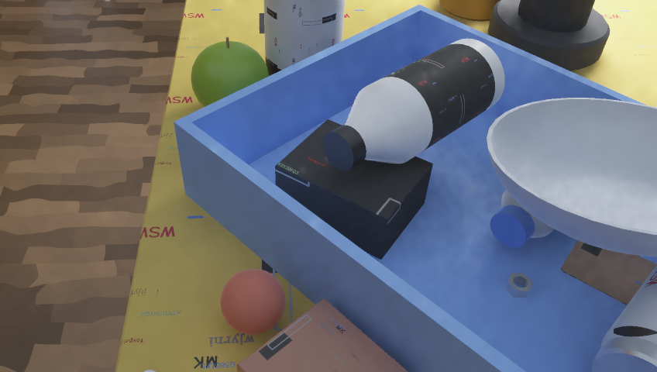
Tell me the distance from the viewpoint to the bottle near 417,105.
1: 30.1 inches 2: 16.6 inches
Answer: 2
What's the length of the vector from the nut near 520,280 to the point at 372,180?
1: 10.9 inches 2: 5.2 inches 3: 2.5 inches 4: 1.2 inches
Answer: 2
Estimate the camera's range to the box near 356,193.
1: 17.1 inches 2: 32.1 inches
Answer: 1
